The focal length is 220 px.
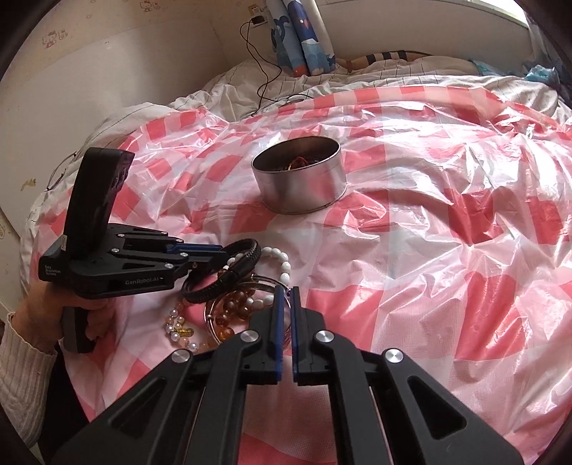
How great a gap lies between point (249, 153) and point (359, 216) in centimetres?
23.7

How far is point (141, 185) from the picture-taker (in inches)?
13.43

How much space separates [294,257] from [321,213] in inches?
2.06

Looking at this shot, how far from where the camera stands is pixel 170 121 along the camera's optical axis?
1.490 feet

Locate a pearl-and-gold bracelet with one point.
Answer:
(179, 329)

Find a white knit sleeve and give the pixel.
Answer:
(21, 358)

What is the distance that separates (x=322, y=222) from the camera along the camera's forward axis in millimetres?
190

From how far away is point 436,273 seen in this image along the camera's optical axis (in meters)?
0.119

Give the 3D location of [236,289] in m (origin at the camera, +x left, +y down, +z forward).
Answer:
(0.039, 0.037, 0.162)

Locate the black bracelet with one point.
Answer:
[247, 250]

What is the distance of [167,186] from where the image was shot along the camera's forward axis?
38.9cm

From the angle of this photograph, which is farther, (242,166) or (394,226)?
(242,166)

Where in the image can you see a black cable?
(265,82)

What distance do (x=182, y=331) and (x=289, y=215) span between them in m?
0.146

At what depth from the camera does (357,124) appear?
1.131 ft

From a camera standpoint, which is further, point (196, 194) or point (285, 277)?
point (196, 194)

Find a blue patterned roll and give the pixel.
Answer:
[304,43]

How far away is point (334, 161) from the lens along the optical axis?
19.9cm

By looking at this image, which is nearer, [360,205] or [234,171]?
[360,205]

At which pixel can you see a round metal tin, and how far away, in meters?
[300, 186], 0.198 meters

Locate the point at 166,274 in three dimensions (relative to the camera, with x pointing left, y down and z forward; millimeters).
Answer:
(88, 25, 142)

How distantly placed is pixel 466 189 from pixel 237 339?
0.222 metres

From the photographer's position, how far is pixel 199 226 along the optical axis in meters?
0.281
